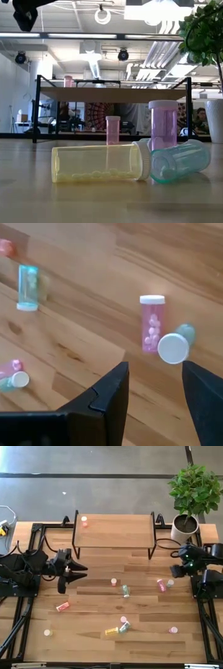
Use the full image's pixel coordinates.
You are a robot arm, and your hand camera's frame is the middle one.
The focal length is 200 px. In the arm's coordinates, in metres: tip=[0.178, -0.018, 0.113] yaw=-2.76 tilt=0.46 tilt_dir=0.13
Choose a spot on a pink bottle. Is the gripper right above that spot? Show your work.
Pink bottle: at (152, 323)
Where the gripper would land: (187, 340)
Offset right in the picture ≈ -0.053 m
Offset up in the picture ≈ -0.001 m
Picture right, in the arm's axes = (cos(yaw), sin(yaw)) = (cos(-2.76), sin(-2.76)) = (-0.928, -0.372)
Picture up, in the arm's axes = (-sin(yaw), cos(yaw)) = (0.372, -0.928)
Move = offset right × picture right + offset up × picture up = -0.053 × (-0.928, -0.372) + (-0.001) × (0.372, -0.928) = (0.049, 0.021) m
New position = tip + move = (0.178, -0.018) + (0.049, 0.021) = (0.227, 0.003) m
Distance to move = √(0.049² + 0.021²) = 0.053 m
Lined up (within 0.02 m)? 0.053 ≥ 0.02, so no
